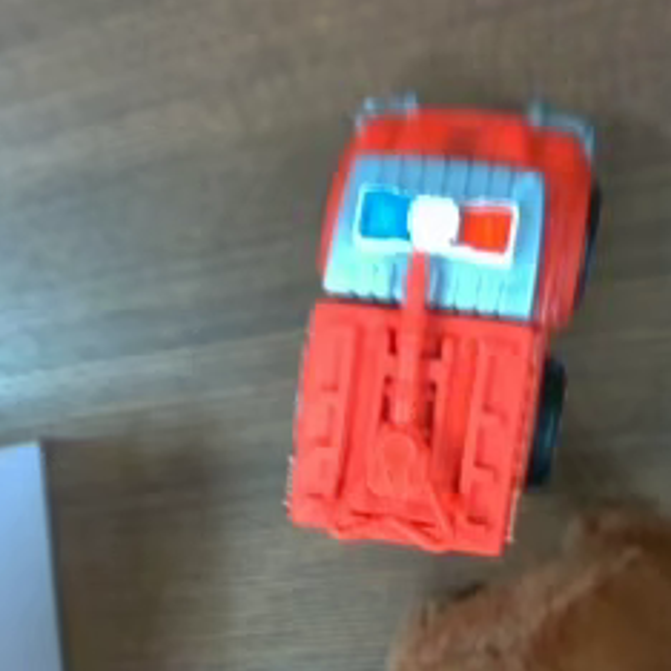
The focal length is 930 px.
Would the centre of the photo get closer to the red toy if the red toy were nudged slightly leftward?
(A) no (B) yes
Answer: B
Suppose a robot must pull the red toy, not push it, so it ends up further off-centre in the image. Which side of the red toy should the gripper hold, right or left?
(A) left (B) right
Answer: B
